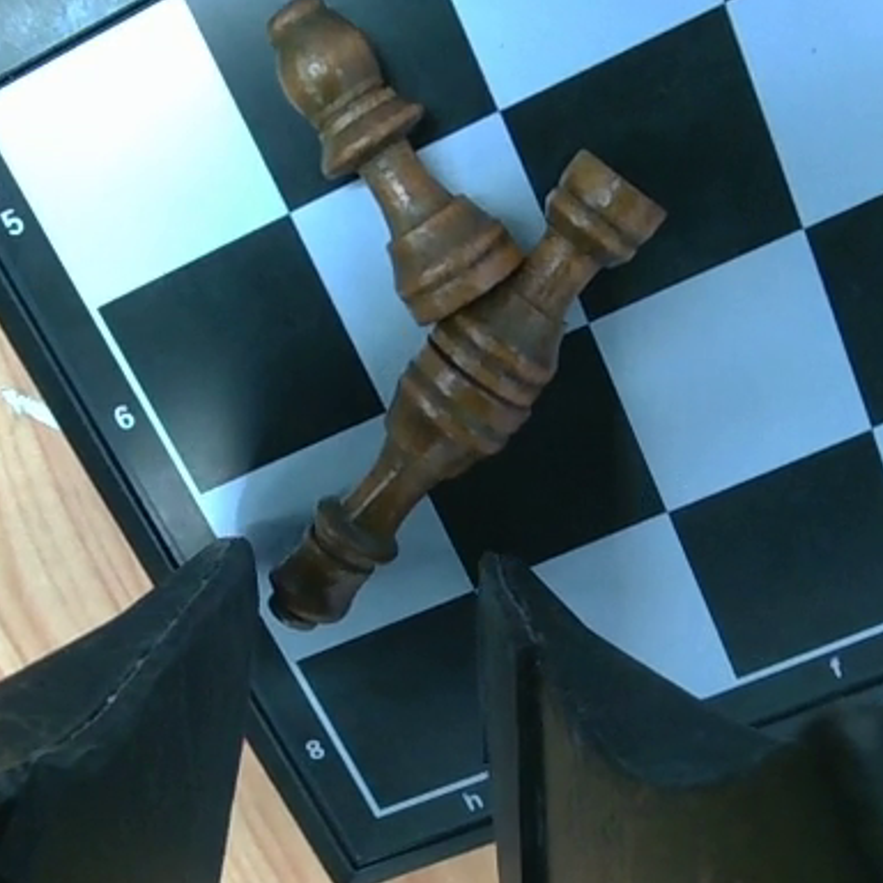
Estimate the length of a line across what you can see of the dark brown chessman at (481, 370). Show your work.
Real size ≈ 7.9 cm
Opposite edges: (302, 629), (616, 175)
Size in pixels = sqrt((616 - 302)^2 + (629 - 175)^2) = 552 px
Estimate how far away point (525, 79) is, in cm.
13.0
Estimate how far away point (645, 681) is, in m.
0.09
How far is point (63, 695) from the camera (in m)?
0.09
